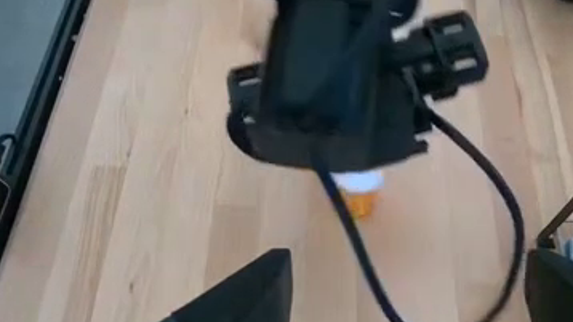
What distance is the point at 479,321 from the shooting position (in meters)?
0.452

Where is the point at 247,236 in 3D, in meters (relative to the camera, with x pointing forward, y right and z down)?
(0.512, -0.036, 0.073)

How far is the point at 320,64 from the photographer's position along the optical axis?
231 millimetres

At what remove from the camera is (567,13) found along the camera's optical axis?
64.5 centimetres

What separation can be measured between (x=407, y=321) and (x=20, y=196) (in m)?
0.397

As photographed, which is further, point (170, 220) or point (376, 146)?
point (170, 220)

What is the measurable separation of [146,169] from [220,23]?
0.704ft

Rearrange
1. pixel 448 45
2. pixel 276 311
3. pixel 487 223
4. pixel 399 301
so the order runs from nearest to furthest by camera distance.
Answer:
pixel 276 311 < pixel 448 45 < pixel 399 301 < pixel 487 223

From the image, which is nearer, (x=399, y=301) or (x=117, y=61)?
(x=399, y=301)

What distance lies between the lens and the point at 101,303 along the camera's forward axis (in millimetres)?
488

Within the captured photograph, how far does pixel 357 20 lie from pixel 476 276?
330mm

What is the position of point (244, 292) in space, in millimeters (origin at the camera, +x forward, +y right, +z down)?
(82, -6, 21)

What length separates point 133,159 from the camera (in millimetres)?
566

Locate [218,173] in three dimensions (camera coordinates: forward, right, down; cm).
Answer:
(55.0, -6.8, 1.4)

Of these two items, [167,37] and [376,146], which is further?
[167,37]

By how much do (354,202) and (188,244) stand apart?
0.540 feet

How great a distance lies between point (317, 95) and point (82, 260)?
36.8cm

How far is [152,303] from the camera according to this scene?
19.07 inches

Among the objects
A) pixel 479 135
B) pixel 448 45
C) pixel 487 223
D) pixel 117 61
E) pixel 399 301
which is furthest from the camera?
pixel 117 61

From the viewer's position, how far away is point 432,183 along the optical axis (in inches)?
20.83

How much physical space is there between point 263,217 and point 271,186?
3.5 cm

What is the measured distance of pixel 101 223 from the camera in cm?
53.0

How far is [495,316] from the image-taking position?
45.1cm
